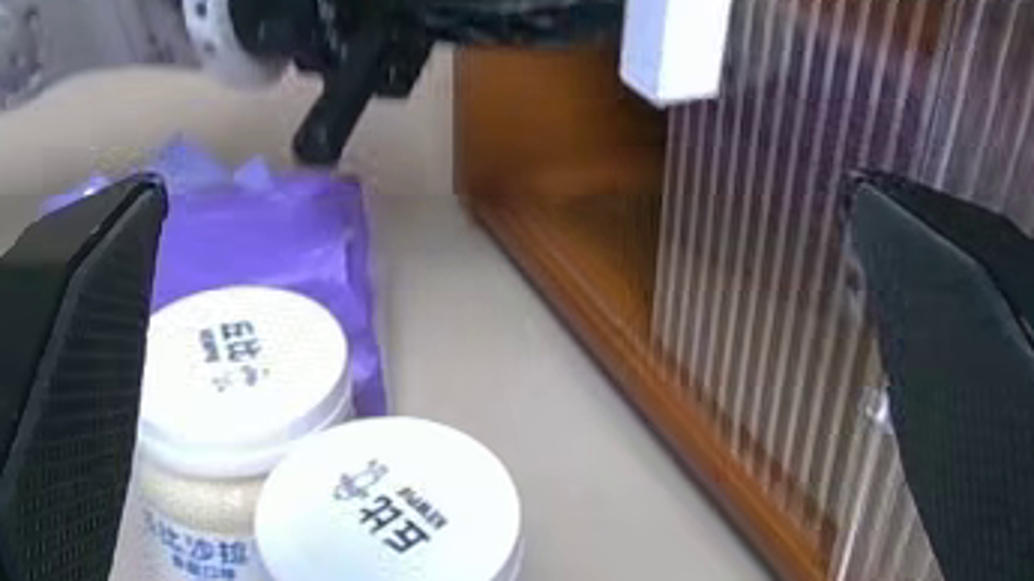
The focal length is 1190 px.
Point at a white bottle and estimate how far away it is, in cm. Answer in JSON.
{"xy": [388, 519], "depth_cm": 23.3}
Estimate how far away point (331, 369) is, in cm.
27.7
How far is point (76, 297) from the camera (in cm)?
8.4
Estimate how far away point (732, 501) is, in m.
0.338
